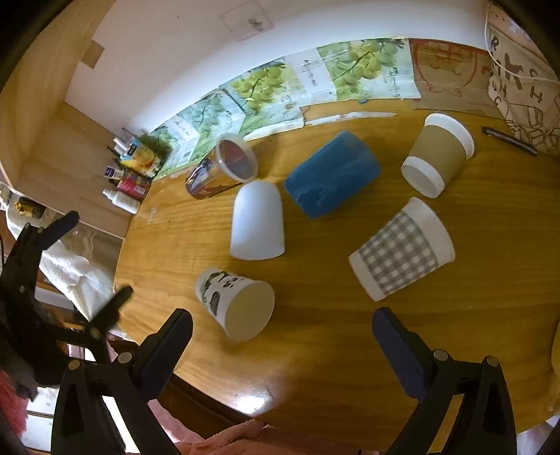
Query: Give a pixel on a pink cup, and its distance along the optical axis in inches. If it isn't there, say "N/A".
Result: N/A
Query: Report the depth value at the point at <374, 127>. No need to be exact.
Result: The depth is 10 inches.
Query: What depth would a depth sensor at the camera report for the point at <265, 317>? No need to be exact.
Result: It's 10 inches away.
